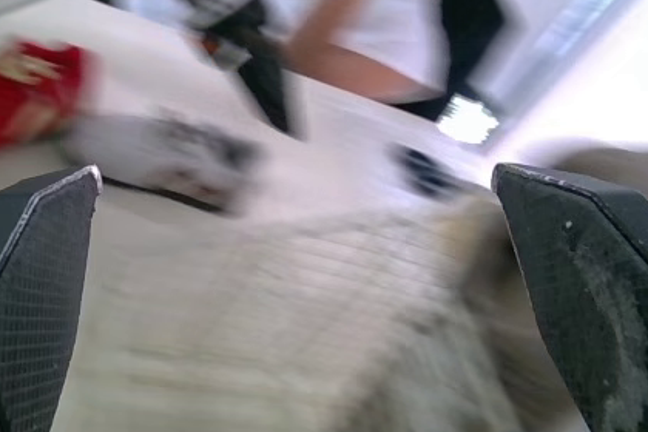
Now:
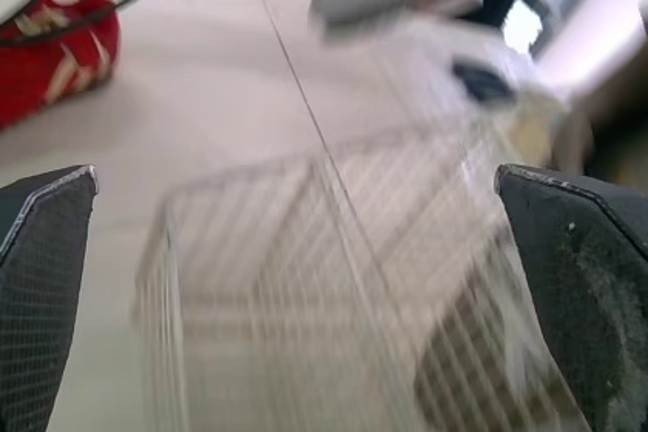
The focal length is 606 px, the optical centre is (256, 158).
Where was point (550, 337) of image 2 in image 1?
on the gripper
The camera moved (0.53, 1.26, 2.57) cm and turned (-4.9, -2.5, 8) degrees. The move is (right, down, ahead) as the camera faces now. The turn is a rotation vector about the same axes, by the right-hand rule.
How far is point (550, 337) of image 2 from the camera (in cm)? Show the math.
In image 1: it moves with the camera, so can't triangulate
Depth by eye: about 8.6 cm
